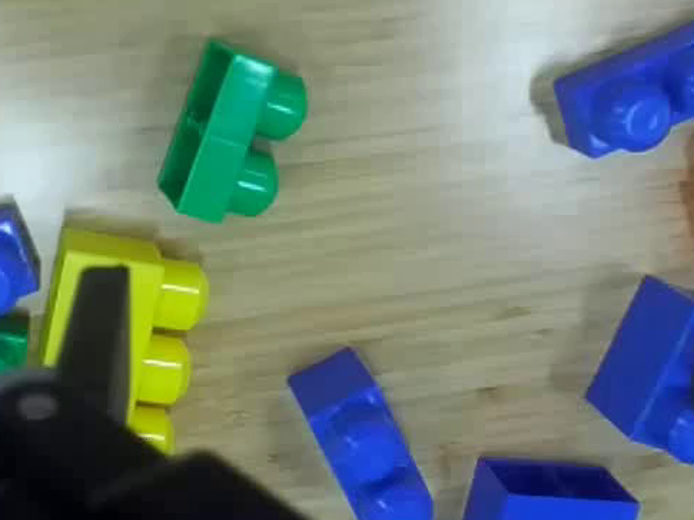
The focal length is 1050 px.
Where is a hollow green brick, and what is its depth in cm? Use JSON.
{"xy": [236, 125], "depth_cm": 38.6}
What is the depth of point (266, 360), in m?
0.447
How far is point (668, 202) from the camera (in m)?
0.457
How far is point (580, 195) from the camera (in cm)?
44.9
